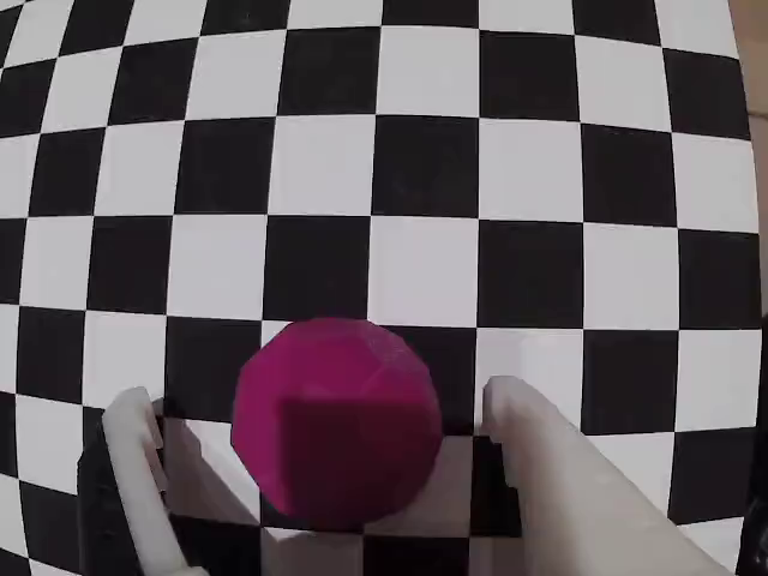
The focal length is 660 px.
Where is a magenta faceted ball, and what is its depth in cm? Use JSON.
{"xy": [337, 432], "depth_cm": 9.7}
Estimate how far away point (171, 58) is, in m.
0.13
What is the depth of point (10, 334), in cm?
11.9
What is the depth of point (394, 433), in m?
0.10
